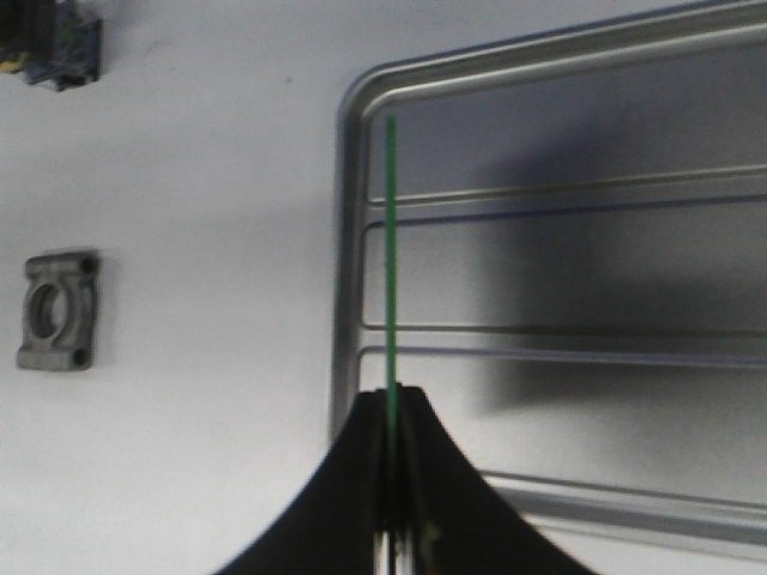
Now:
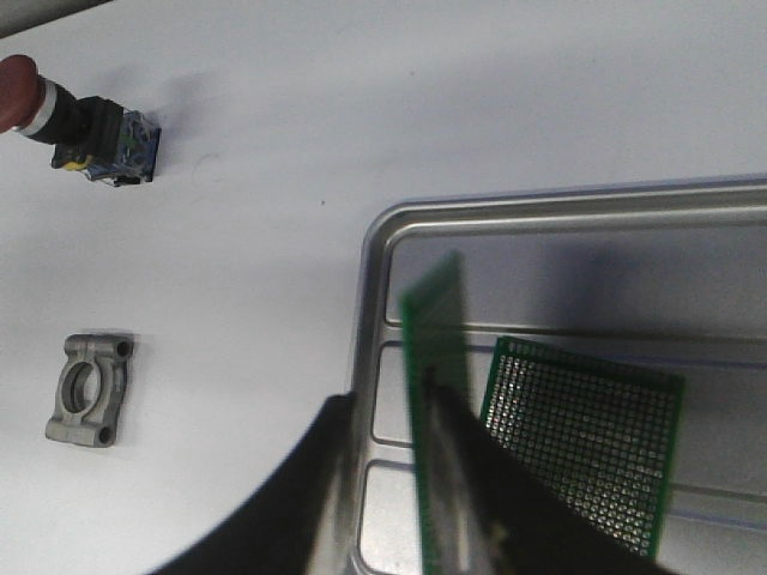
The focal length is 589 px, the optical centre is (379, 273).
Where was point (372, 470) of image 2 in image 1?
[364, 357]
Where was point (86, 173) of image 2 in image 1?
[24, 76]
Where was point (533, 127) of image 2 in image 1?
out of view
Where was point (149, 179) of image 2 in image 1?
[94, 78]
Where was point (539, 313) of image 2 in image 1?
[535, 171]
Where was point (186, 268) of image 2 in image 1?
[146, 172]
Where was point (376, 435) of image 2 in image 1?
[367, 322]
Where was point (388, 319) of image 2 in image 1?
[371, 199]
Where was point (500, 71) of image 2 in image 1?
out of view
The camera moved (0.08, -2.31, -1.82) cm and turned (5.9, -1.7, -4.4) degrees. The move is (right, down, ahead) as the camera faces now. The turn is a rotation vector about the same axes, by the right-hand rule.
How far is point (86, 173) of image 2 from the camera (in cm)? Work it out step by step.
In image 1: (24, 76)
Lens distortion: small
Corrected for the turn = (24, 76) rotated by (-5.9, 1.7, 4.4) degrees = (71, 120)
Shift in y = 120 - 173 = -53 px
Pixels from centre = 120 - 273 = -153 px
Depth = (focal length · move down - pixels from centre · move ahead) / shift = (589 · (-2.31) - (-153) · (-1.82)) / (-53) = (-1360.59 - 278.46) / (-53) = -1639.05 / (-53) = 30.9 cm
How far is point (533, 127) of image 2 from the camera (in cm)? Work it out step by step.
In image 1: out of view, so can't triangulate
Depth ≈ 23.1 cm
